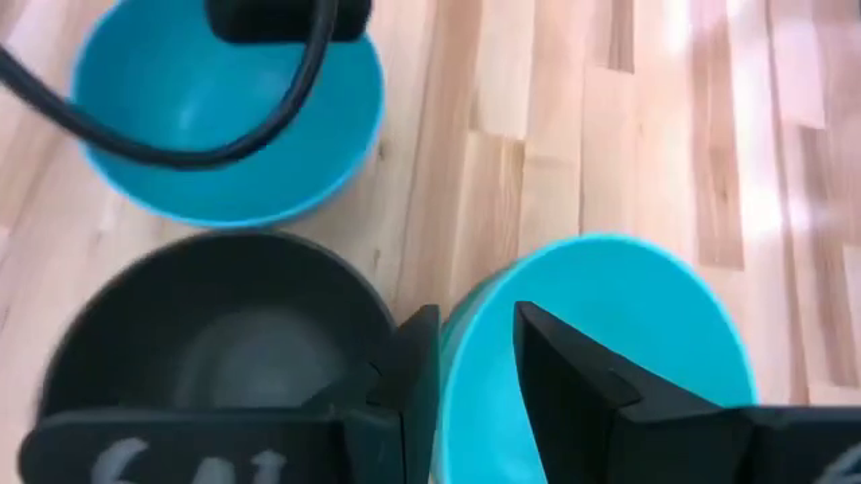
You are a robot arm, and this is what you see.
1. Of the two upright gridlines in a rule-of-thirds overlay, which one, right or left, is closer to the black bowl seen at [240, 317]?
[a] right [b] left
b
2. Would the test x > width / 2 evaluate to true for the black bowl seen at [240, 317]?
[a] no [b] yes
a
